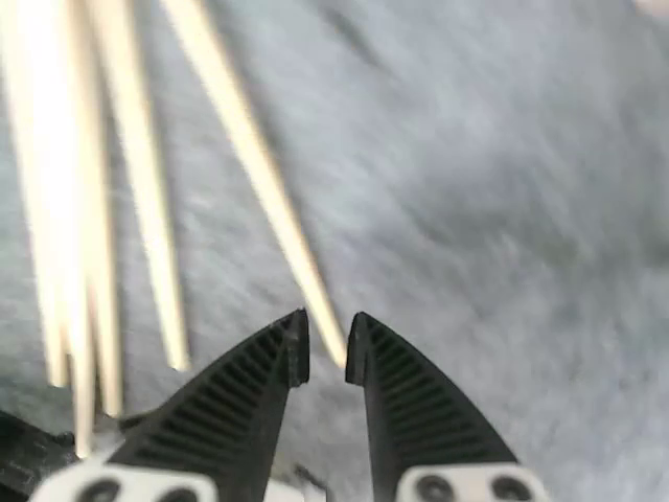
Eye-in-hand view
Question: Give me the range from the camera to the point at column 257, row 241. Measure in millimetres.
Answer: 148 millimetres.

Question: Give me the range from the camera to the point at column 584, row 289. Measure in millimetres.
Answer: 156 millimetres.

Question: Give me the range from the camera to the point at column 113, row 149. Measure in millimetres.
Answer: 137 millimetres.

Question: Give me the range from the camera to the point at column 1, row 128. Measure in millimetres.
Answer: 134 millimetres.

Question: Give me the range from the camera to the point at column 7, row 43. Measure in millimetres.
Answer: 124 millimetres.

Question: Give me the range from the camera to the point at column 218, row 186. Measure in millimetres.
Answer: 141 millimetres.

